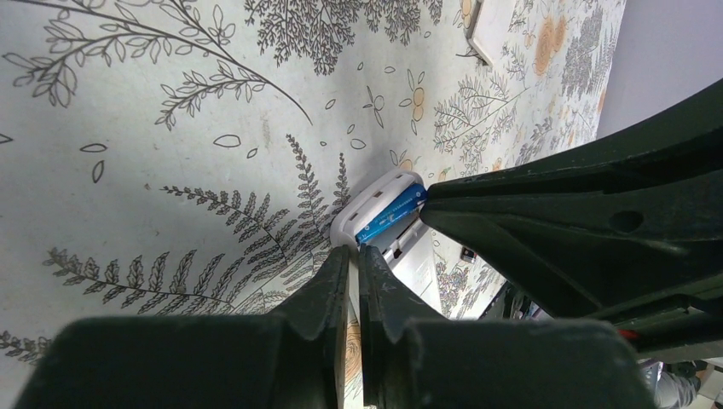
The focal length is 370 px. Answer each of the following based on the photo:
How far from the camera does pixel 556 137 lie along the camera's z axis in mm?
418

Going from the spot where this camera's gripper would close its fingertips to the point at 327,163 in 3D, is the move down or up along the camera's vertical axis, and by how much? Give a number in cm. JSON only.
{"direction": "up", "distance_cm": 3.6}

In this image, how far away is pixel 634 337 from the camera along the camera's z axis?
0.455ft

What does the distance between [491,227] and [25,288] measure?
0.142 m

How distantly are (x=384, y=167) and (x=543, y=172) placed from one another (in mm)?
68

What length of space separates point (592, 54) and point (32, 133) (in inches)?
21.90

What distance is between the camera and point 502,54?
0.246 meters

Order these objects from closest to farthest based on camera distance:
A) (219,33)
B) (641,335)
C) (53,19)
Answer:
(53,19) → (219,33) → (641,335)

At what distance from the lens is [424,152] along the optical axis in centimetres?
19.7

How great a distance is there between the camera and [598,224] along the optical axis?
115mm

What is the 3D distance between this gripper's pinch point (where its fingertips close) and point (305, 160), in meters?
0.044

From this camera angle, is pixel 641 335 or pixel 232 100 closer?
pixel 232 100

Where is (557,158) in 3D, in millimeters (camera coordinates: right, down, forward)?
(75, -19, 141)

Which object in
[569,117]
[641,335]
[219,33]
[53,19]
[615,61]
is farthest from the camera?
[615,61]

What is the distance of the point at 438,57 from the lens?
0.185 meters

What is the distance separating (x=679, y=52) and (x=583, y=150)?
59.8cm

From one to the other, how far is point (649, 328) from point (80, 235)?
0.180 meters

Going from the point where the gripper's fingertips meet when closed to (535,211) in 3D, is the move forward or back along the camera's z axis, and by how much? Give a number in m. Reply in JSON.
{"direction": "back", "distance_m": 0.018}

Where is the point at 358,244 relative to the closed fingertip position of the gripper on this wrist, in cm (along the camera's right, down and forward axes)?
(0.0, -0.4, 0.0)

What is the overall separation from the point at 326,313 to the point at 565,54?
15.61 inches

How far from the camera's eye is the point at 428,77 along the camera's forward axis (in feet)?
0.597

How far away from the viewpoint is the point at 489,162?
0.275m

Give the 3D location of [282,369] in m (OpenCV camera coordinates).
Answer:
(-0.008, 0.016, 0.036)

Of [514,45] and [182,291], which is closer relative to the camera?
[182,291]

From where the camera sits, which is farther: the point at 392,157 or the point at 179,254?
the point at 392,157

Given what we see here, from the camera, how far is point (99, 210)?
8.7 cm

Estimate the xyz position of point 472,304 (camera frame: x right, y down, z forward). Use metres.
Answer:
(0.099, 0.087, 0.330)
